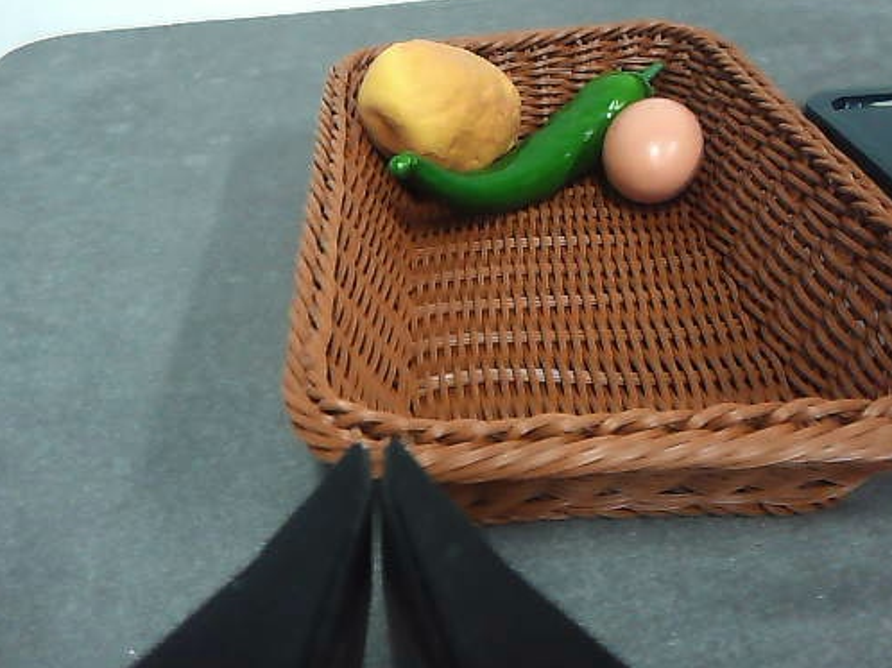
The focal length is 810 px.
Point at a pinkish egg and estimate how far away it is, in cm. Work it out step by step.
Pixel: (651, 151)
Opposite edges: (620, 194), (685, 107)
Span in the image = sqrt((685 - 620)^2 + (194 - 107)^2) = 109 px
True span ≈ 4.7 cm
Distance = focal length * true span / span in the image = 810 * 4.7 / 109 = 34.9 cm
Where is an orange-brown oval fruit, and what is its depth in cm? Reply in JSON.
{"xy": [439, 104], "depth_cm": 34.5}
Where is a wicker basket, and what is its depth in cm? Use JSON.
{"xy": [382, 291], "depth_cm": 30.5}
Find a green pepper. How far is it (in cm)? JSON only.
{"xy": [534, 162], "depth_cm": 37.0}
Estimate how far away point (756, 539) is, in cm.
24.1
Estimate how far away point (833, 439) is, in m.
0.191
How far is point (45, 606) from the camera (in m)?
0.242
